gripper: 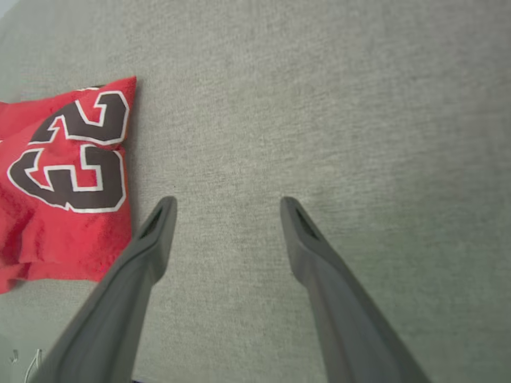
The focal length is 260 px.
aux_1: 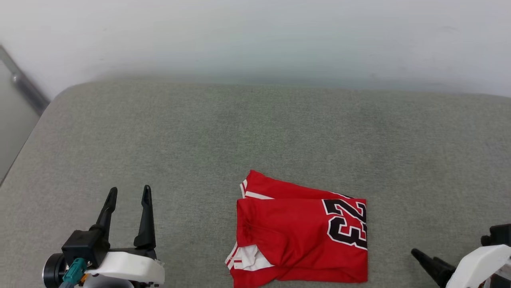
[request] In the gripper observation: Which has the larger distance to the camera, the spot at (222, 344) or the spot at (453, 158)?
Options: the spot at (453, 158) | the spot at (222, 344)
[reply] the spot at (222, 344)
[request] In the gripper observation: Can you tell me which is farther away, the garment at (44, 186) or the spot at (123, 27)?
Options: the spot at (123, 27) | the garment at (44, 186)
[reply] the spot at (123, 27)
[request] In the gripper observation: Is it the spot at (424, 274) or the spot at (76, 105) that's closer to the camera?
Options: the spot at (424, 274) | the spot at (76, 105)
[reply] the spot at (424, 274)
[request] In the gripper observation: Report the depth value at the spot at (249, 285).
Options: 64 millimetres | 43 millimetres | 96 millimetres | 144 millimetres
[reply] 144 millimetres
